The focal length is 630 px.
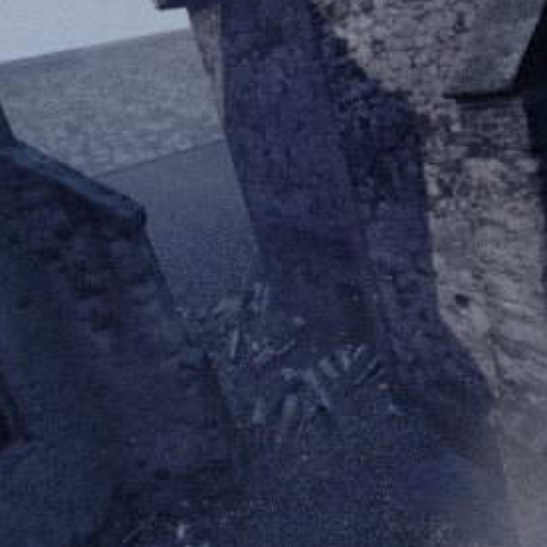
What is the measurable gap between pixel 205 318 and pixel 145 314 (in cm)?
780

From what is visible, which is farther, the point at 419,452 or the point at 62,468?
the point at 419,452

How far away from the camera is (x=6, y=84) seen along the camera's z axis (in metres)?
34.5

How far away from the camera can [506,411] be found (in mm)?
4661

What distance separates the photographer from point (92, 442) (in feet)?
25.8

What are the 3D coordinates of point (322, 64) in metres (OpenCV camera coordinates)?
(0.63, -2.56, 7.68)

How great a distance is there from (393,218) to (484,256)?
3075mm

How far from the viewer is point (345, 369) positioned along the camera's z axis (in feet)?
35.5

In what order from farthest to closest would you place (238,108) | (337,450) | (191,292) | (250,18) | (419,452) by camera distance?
(191,292) → (238,108) → (250,18) → (337,450) → (419,452)

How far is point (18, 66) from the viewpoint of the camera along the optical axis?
35.4 metres

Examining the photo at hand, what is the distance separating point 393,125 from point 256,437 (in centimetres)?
499

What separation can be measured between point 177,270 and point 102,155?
14.4 metres

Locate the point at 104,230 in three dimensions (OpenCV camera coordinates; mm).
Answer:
(-1762, -474, 7254)

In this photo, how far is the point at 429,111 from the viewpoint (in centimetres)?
605

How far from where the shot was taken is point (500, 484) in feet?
24.0

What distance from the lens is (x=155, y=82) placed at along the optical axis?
35473 mm

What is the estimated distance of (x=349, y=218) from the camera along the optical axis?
8.52 meters

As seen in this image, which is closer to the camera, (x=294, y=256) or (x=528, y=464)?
(x=528, y=464)

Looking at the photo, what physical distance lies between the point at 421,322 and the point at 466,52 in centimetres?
426

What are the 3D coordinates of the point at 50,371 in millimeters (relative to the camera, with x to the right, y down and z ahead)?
(-2359, 1061, 7483)

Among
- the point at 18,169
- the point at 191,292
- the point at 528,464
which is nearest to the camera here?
the point at 528,464

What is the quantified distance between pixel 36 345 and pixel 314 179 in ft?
17.2

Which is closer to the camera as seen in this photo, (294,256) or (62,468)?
(62,468)
